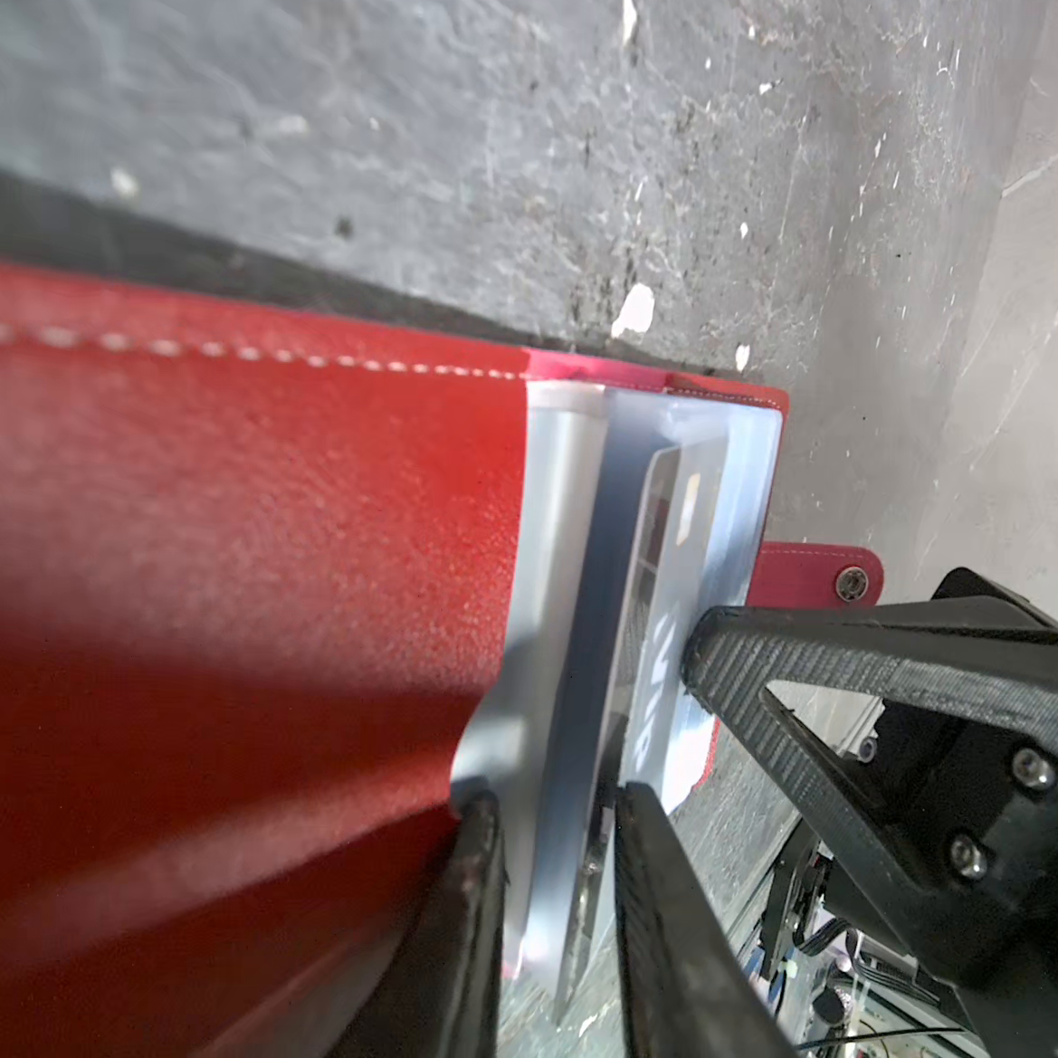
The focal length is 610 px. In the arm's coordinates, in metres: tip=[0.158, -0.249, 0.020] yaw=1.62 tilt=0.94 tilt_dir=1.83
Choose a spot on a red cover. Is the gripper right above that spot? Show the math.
Red cover: pixel (167, 512)
Where the gripper would land: (527, 819)
Gap right in the picture ≈ -0.043 m
Gap up in the picture ≈ 0.061 m
Picture right, in the arm's axes = (cos(yaw), sin(yaw)) = (cos(1.62), sin(1.62)) = (-0.049, 0.999)
Picture up, in the arm's axes = (-sin(yaw), cos(yaw)) = (-0.999, -0.049)
Move = gap right * picture right + gap up * picture up = -0.043 * (-0.049, 0.999) + 0.061 * (-0.999, -0.049) = (-0.059, -0.046) m
New position = tip + move = (0.158, -0.249) + (-0.059, -0.046) = (0.099, -0.295) m
Distance to move = sqrt((-0.059)^2 + (-0.046)^2) = 0.075 m
Lined up (within 0.02 m)? 0.075 >= 0.02, so no
